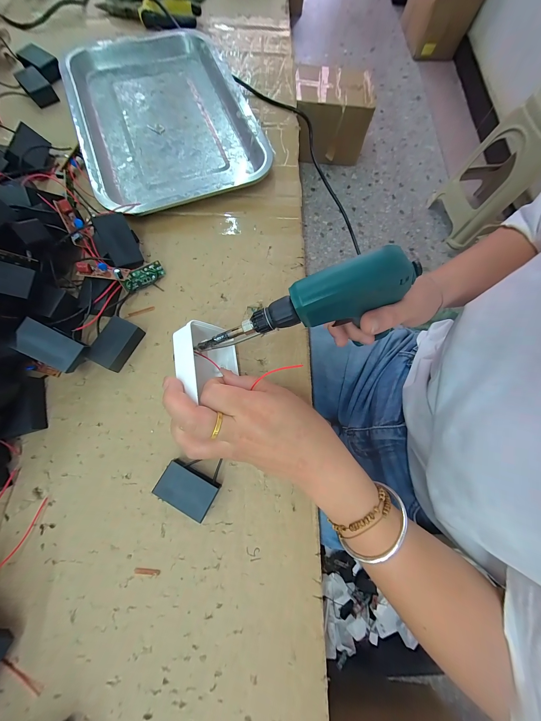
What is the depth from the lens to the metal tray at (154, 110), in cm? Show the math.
Opposite edges: (79, 147), (246, 99)
Real size parallel to the image plane: about 22.6 cm
Apparent size = sqrt((246 - 79)^2 + (147 - 99)^2) = 174 px
Focal length: about 240 px
Depth = focal length * real size / apparent size = 240 * 22.6 / 174 = 31.2 cm
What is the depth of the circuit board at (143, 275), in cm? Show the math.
Opposite edges: (123, 286), (163, 268)
Real size parallel to the image plane: about 4.6 cm
Apparent size = sqrt((163 - 123)^2 + (286 - 268)^2) = 44 px
Depth = focal length * real size / apparent size = 240 * 4.6 / 44 = 25.1 cm
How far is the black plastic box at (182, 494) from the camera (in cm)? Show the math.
Opposite edges: (220, 459), (186, 515)
Real size parallel to the image plane: about 5.6 cm
Apparent size = sqrt((220 - 186)^2 + (515 - 459)^2) = 66 px
Depth = focal length * real size / apparent size = 240 * 5.6 / 66 = 20.4 cm
